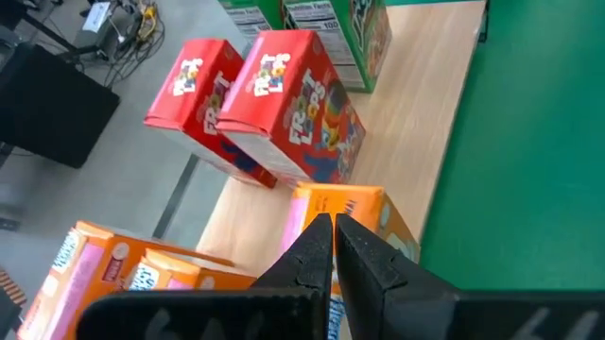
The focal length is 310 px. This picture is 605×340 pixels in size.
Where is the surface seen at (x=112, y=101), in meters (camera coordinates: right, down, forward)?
(-1.346, -0.498, 2.113)

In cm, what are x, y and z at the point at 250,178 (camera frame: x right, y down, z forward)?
(-4.8, 0.5, 26.9)

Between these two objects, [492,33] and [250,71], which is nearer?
[250,71]

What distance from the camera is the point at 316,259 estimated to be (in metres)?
0.071

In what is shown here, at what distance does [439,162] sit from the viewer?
9.29 inches

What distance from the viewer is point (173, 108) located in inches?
7.81

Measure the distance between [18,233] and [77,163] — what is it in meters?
0.599

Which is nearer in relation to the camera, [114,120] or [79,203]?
[79,203]

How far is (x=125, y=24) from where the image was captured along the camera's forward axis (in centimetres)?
250.8

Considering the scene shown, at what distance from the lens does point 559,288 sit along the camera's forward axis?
0.211 metres

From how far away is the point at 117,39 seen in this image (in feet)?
8.140

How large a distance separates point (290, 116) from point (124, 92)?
2405mm

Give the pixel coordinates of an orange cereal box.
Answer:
(350,212)

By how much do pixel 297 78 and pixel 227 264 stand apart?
0.170 meters

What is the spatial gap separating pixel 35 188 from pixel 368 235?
276.9 centimetres

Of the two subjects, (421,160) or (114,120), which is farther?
(114,120)

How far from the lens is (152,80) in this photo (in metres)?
2.047

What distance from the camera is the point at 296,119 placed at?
6.93 inches
